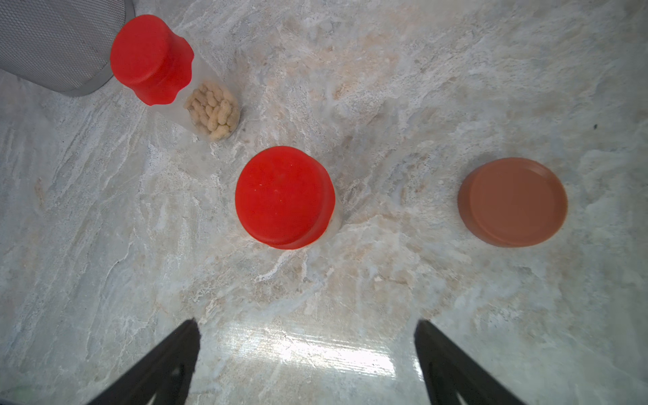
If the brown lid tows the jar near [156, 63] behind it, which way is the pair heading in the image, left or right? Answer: right
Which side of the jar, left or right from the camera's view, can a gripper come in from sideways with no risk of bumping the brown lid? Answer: left
